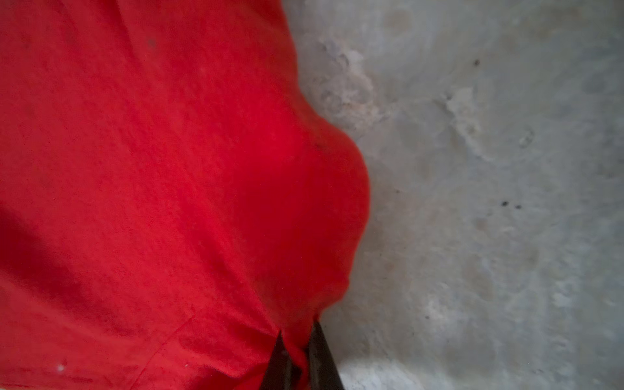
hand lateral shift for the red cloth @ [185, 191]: Left 0.045 meters
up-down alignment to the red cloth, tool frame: Up 0.053 meters
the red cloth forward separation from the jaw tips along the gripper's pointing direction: 0.020 meters
